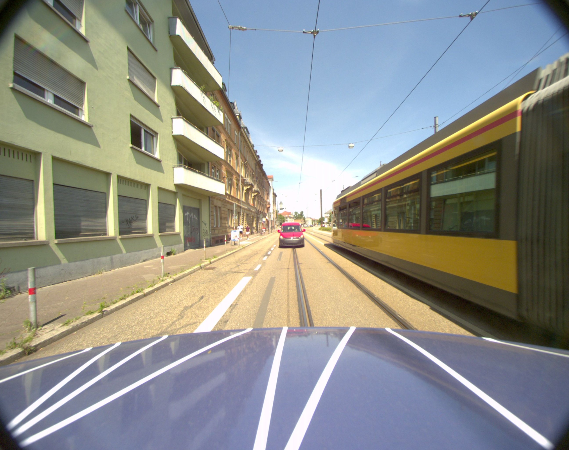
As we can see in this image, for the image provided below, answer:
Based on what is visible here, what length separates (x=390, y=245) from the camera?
5.32 meters

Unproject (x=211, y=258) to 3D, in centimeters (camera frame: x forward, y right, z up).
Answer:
(1032, -380, -163)

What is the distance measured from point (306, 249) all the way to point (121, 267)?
9.37 meters

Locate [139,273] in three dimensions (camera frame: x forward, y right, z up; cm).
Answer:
(735, -537, -169)

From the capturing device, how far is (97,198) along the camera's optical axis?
696cm

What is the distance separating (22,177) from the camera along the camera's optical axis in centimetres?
500

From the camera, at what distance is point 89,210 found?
6732mm

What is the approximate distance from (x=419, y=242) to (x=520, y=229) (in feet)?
5.26

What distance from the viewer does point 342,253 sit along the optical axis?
10753 mm

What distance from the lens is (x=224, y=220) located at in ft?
64.2

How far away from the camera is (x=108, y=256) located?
711 centimetres

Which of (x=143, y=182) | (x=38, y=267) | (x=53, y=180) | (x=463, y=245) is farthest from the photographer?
(x=143, y=182)

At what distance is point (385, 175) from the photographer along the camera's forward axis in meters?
6.01

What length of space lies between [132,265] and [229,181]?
15.0m

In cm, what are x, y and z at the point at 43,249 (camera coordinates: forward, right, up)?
(515, -625, -56)

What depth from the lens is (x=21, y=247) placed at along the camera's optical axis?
16.3ft

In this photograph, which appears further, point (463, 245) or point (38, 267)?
point (38, 267)

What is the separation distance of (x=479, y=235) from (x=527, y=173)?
201 cm

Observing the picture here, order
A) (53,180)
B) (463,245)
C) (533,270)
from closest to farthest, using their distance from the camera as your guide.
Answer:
(533,270) → (463,245) → (53,180)

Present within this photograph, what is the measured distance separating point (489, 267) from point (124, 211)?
10.8m

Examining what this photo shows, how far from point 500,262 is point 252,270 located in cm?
677

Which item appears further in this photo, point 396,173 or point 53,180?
point 53,180

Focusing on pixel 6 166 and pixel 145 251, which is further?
pixel 145 251
